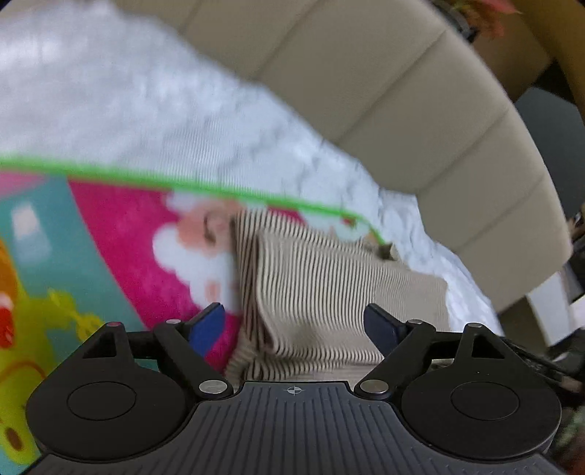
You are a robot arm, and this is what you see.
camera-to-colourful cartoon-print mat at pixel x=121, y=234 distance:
0.159 m
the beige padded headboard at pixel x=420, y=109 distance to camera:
0.389 m
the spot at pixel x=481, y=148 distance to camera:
0.399 m
